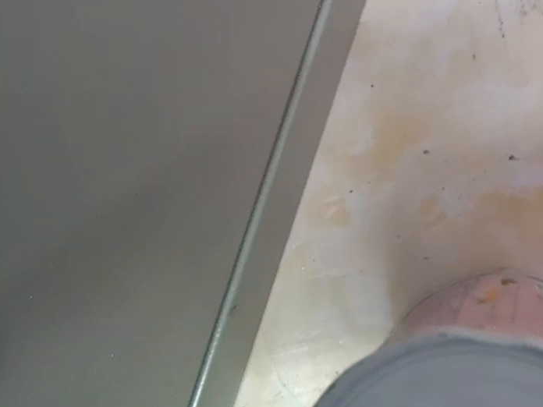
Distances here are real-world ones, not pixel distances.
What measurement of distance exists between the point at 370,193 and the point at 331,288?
2.8 cm

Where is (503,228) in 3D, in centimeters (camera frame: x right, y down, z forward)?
(6.3, 0.7, 13.5)

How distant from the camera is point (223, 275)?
0.148m

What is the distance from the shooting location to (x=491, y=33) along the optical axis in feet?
0.443

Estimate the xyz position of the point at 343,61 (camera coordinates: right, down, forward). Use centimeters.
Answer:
(2.1, -4.0, 15.6)

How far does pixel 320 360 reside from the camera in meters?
0.162

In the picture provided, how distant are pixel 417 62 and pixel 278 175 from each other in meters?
0.050

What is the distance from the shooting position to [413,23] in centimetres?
14.6

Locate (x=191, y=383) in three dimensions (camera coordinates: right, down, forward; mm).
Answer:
(-18, 43, 156)

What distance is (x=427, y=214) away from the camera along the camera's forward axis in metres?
0.145

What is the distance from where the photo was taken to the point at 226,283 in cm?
15.1

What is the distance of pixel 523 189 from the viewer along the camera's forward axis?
0.132m

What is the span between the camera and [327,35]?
0.474ft

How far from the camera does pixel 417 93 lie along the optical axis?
14.6 centimetres
